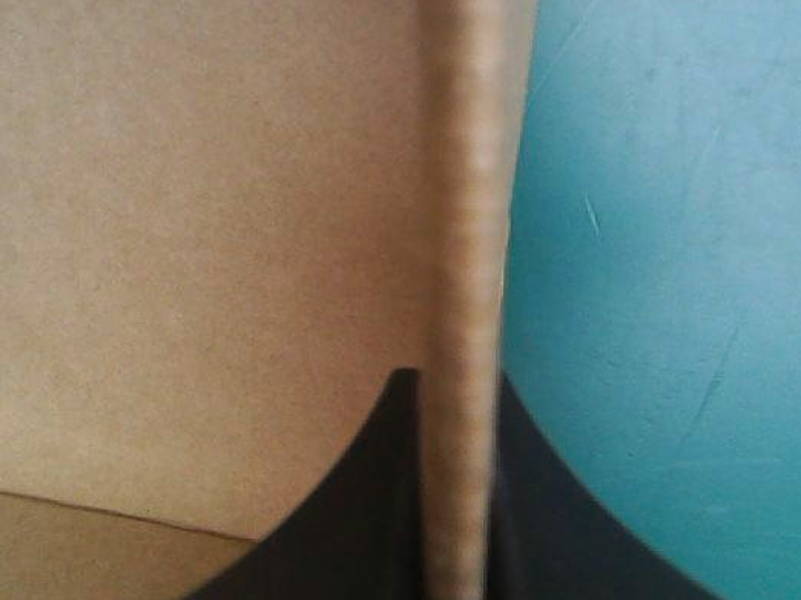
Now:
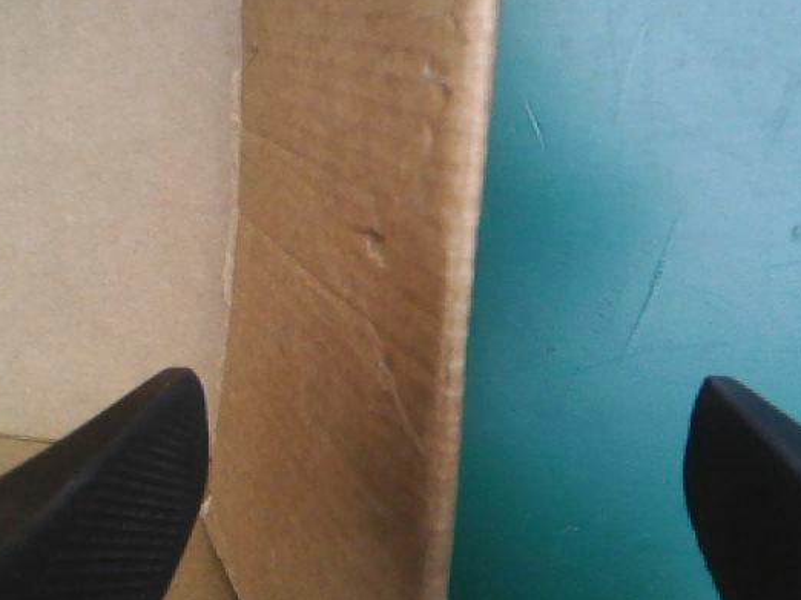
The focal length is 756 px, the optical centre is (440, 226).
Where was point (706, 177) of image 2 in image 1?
[773, 287]
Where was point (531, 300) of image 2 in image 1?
[577, 400]
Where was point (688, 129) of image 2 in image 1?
[757, 237]
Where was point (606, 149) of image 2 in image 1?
[668, 251]
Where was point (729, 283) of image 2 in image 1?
[789, 399]
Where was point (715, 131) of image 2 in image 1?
[786, 240]
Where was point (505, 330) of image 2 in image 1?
[547, 429]
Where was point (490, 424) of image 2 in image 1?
hidden
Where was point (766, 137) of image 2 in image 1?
out of view
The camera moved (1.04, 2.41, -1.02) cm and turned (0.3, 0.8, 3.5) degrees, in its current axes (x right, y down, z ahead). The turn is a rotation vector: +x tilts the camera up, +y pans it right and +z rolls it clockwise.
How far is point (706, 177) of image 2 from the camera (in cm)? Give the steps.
Same point in image 1: (773, 287)
Lens distortion: small
Without the rotation = (773, 287) rotated by (-0.3, -0.8, -3.5) degrees = (764, 271)
Disparity in y = 271 - 177 = 94 px
Pixels from centre = 271 - 226 = 45 px
Depth = (focal length * move down - pixels from centre * move ahead) / disparity = (756 * 2.41 - 45 * (-1.02)) / 94 = (1821.96 - (-45.9)) / 94 = 1867.86 / 94 = 19.9 cm
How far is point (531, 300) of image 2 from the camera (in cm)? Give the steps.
Same point in image 1: (577, 400)
Lens distortion: small
Without the rotation = (577, 400) rotated by (-0.3, -0.8, -3.5) degrees = (577, 395)
Disparity in y = 395 - 300 = 95 px
Pixels from centre = 395 - 226 = 169 px
Depth = (focal length * move down - pixels from centre * move ahead) / disparity = (756 * 2.41 - 169 * (-1.02)) / 95 = (1821.96 - (-172.38)) / 95 = 1994.34 / 95 = 21.0 cm
